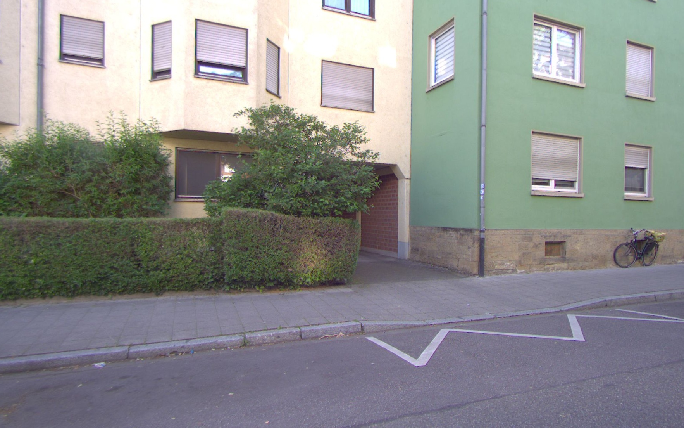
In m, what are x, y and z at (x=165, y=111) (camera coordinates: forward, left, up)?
(8.89, 4.12, 2.28)

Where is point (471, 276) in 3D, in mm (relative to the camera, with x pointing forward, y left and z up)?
(9060, -3077, -1422)

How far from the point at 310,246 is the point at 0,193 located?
18.2ft

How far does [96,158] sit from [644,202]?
14970mm

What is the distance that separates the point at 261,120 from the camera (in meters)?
8.04

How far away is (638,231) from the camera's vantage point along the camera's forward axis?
38.7 ft

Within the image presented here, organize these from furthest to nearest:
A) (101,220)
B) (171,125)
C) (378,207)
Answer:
(378,207), (171,125), (101,220)

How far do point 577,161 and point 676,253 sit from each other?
212 inches

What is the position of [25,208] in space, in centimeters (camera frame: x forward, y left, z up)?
(681, 566, 9)

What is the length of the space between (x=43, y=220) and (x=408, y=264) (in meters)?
8.07

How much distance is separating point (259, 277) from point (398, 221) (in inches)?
247

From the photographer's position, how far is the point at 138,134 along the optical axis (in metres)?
7.97

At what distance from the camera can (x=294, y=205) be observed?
7380 millimetres

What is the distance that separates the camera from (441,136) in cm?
1059

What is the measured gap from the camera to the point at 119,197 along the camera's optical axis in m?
7.30

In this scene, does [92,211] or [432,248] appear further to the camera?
[432,248]

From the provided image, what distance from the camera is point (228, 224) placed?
6.75 m

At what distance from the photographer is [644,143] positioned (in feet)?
39.4

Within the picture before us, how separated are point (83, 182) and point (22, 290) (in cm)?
205

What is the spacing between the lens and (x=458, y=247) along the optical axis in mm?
9830

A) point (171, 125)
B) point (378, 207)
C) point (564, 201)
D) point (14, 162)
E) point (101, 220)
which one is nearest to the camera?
point (101, 220)

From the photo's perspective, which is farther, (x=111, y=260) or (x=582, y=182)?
(x=582, y=182)

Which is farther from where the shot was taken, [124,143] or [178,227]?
[124,143]
